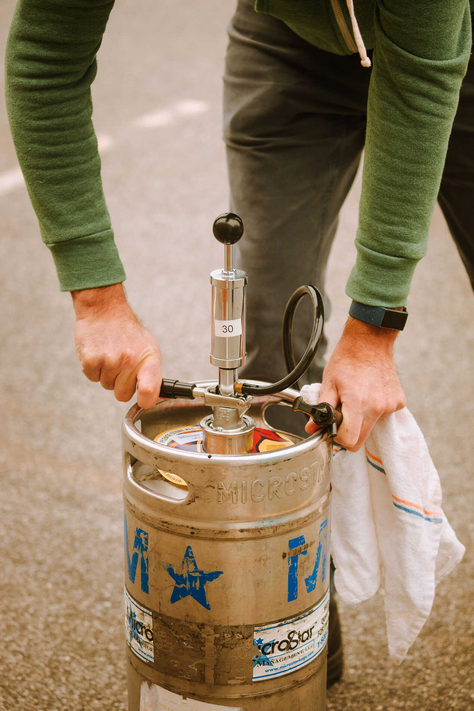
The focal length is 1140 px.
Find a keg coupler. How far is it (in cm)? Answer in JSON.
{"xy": [234, 355], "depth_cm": 129.7}
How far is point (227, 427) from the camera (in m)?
1.304
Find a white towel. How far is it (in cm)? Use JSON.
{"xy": [391, 524], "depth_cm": 143.4}
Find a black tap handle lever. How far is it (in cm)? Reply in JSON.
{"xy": [320, 414], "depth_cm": 126.0}
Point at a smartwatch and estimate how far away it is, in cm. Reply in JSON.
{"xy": [379, 316], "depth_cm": 131.4}
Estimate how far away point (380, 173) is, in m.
1.294
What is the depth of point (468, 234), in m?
1.570
